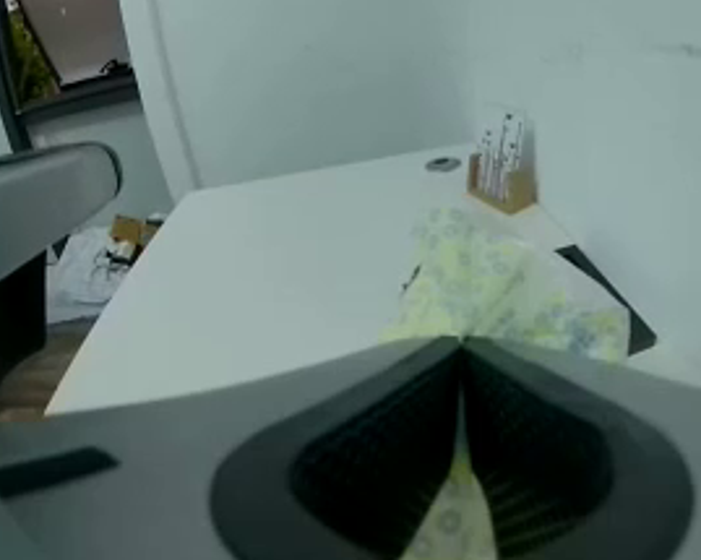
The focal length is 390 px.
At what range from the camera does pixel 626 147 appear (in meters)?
0.266

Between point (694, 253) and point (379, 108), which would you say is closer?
point (694, 253)

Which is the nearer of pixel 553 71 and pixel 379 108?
pixel 553 71

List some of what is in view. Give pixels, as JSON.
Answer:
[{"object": "tissues", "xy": [506, 287]}]

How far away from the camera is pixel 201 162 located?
139.0cm

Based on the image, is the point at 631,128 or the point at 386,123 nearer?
the point at 631,128

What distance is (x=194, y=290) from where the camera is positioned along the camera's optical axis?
52.3cm

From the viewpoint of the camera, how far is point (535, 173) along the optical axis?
484 millimetres

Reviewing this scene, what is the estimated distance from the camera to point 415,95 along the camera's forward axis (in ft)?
4.364

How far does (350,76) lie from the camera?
1.275 meters

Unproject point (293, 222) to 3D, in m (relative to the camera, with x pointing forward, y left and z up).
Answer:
(0.615, 0.088, 0.084)

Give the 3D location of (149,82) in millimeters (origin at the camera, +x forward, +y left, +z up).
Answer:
(1199, 708, 600)

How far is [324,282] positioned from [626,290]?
33.1cm

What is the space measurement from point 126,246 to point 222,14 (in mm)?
958

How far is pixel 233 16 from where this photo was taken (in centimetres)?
112.6

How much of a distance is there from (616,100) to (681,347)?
8.88 inches

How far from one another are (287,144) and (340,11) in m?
0.510

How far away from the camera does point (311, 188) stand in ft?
2.301
